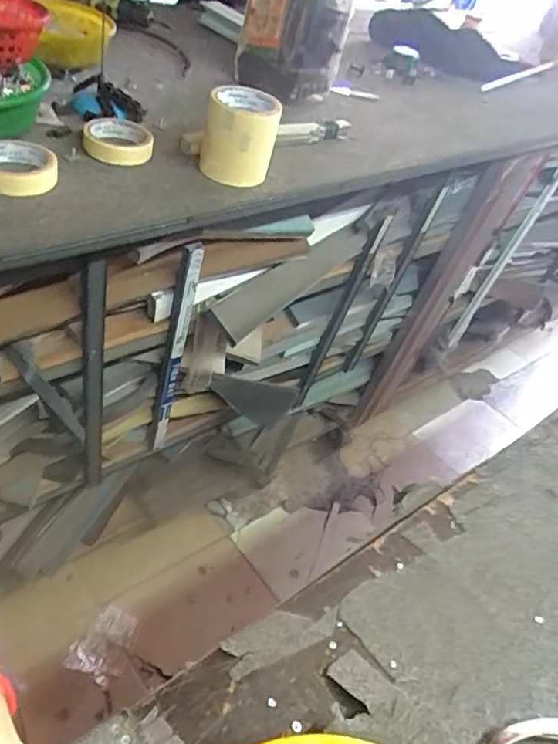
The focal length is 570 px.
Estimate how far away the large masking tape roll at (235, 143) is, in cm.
73.4
